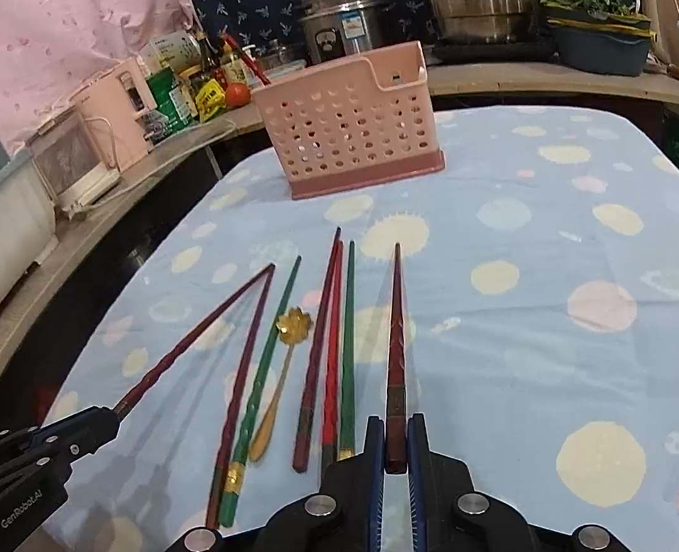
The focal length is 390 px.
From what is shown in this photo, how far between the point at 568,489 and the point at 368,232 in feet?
0.89

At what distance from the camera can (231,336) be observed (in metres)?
0.31

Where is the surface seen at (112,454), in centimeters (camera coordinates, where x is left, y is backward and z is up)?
(18.8, -25.0, -13.1)

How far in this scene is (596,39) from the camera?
1.735ft

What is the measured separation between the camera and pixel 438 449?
0.18 meters

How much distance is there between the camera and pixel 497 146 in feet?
1.42

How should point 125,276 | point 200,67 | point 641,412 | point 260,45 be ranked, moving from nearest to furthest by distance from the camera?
1. point 641,412
2. point 125,276
3. point 200,67
4. point 260,45

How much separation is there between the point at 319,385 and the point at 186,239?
0.34 meters

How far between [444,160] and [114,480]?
45.3cm

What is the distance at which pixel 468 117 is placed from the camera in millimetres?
548

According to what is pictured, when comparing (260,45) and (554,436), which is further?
(260,45)

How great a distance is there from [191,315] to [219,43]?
4.325ft

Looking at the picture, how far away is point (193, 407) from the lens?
0.862 ft

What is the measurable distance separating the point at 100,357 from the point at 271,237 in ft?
0.76

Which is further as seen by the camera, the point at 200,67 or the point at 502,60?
the point at 200,67

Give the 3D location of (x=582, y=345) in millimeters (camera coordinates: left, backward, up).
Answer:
(-142, -194, -37)

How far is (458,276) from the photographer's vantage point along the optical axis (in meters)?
0.28

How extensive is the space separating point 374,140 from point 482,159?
125 millimetres

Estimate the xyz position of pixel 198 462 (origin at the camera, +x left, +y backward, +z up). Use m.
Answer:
(0.097, -0.223, -0.117)

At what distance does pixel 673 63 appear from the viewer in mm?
668

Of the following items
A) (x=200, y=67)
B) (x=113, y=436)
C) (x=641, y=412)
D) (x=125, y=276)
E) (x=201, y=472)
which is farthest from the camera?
(x=200, y=67)

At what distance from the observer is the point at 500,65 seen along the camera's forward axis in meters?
0.71

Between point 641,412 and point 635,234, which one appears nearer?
point 641,412
